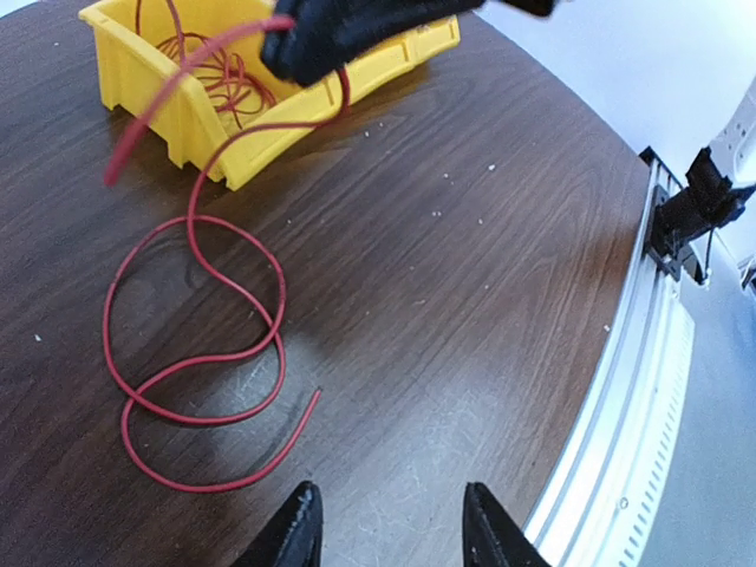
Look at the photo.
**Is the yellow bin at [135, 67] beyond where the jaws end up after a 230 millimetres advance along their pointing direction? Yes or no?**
no

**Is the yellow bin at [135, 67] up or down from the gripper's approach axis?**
up

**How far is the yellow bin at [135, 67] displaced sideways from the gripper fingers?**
left by 0.163 metres

